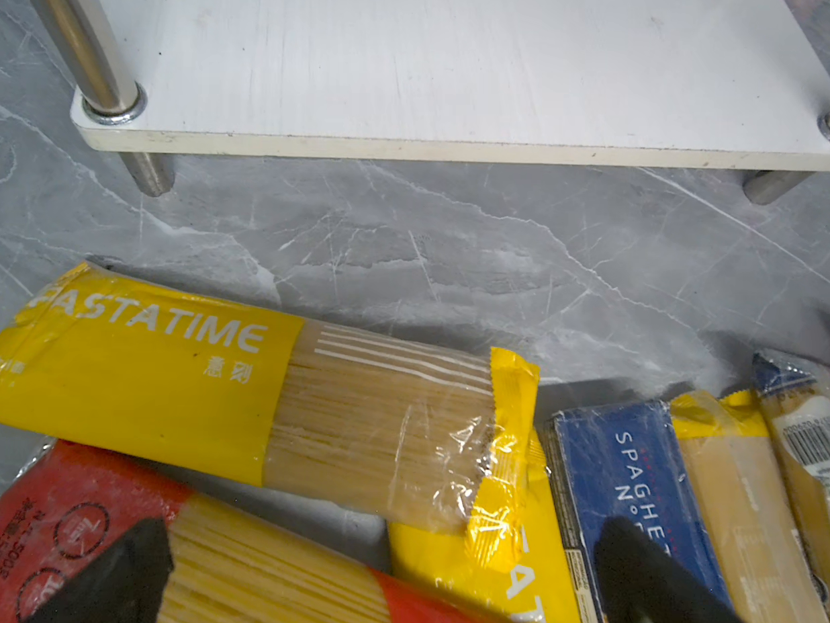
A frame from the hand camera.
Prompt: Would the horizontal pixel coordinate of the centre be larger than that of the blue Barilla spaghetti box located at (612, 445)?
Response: no

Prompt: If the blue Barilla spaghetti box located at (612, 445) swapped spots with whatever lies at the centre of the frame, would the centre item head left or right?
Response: right

